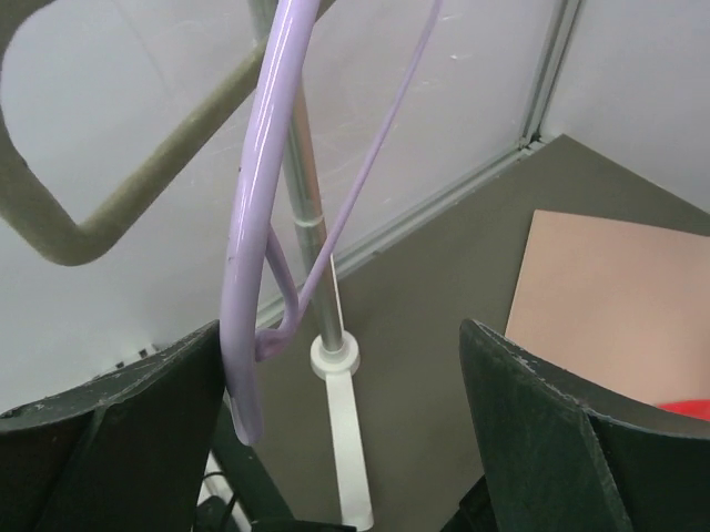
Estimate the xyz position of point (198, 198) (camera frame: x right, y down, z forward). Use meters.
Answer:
(-0.167, -0.075, 0.460)

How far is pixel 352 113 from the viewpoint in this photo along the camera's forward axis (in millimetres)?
520

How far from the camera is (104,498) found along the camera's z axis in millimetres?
73

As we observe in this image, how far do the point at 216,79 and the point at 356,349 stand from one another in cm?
31.8

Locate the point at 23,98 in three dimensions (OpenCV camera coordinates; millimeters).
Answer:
(-239, -124, 310)

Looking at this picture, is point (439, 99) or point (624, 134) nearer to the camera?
point (439, 99)

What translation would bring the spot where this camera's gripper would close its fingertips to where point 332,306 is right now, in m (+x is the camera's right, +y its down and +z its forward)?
(-0.018, 0.015, 0.273)

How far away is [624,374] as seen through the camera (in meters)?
0.481

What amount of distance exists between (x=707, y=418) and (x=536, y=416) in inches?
17.81

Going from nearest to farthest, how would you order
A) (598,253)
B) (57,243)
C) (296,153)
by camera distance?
(57,243)
(296,153)
(598,253)

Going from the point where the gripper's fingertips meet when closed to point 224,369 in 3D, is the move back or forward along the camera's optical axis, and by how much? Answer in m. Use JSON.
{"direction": "back", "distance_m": 0.023}

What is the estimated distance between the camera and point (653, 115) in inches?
24.87

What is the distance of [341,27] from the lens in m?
0.437

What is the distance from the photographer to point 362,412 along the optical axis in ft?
1.607

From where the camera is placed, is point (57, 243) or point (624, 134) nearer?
point (57, 243)

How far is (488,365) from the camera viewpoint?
117mm

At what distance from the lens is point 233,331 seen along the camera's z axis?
0.385ft

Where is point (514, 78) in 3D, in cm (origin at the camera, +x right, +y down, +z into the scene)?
(25.1, -30.2, 67.9)

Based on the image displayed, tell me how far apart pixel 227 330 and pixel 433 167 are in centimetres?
62.8

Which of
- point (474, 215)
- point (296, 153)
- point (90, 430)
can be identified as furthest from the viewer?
point (474, 215)

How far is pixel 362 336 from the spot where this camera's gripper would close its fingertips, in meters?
0.403

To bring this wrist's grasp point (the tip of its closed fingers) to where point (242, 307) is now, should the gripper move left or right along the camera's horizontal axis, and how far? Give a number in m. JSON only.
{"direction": "left", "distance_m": 0.026}

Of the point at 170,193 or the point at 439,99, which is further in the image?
the point at 439,99

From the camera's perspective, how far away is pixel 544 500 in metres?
0.084

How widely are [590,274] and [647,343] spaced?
4.24 inches

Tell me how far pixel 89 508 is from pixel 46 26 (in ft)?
1.134

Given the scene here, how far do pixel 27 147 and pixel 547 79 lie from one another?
2.370 feet
